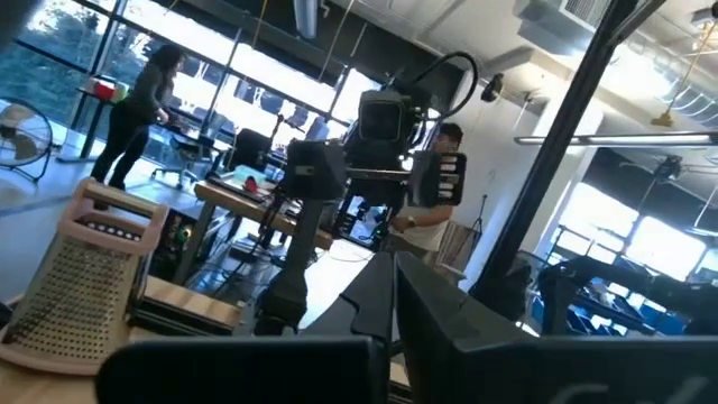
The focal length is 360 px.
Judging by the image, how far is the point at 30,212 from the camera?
2.508 metres

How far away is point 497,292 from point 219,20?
450.8 cm

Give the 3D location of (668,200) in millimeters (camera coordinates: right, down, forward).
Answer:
(4104, -71, 4808)

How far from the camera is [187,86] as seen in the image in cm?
410.3

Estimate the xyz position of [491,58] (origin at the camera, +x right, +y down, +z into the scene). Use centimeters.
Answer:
(150.5, -169.0, 416.6)

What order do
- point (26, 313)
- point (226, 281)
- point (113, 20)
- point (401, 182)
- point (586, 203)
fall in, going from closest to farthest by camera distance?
point (401, 182), point (26, 313), point (226, 281), point (113, 20), point (586, 203)

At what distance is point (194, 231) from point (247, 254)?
1.177 metres

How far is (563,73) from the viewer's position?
3654 mm

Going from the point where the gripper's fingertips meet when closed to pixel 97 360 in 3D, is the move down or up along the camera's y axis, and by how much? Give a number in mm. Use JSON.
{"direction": "down", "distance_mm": 198}

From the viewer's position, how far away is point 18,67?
3.827 metres

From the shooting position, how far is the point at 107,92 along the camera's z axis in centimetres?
350.7

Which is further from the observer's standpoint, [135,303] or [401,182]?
[135,303]

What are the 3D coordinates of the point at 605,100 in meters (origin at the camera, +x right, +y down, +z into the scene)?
(2.454, -1.058, 3.621)

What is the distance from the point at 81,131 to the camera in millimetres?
3905

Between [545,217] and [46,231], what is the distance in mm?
4754

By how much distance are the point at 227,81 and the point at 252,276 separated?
100.93 inches

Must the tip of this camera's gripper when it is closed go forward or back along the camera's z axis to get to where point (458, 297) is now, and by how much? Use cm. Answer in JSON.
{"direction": "back", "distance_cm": 3.6}

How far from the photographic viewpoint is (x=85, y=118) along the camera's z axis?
153.61 inches

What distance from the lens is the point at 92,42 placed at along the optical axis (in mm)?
3916

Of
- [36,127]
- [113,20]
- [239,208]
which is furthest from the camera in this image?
[113,20]

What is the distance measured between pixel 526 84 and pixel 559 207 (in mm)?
1509

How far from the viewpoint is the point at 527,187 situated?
692mm

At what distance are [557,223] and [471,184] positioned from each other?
1129 mm

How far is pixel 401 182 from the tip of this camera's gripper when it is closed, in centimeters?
29.0

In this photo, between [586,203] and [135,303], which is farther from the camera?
[586,203]

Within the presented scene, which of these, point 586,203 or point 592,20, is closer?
point 592,20

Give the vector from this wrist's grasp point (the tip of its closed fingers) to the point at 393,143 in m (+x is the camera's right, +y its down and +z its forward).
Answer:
(0.025, -0.087, 0.288)
